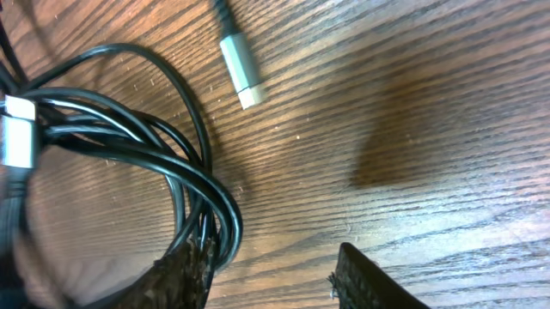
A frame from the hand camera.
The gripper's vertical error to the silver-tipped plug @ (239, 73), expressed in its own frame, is 5.3cm up.
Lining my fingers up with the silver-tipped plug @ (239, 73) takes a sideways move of 1.4cm to the left.
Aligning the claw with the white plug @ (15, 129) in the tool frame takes 10.3cm to the left and 3.4cm up.
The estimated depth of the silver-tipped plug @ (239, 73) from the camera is 11.6cm.
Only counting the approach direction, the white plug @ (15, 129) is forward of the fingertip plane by 3.2cm.
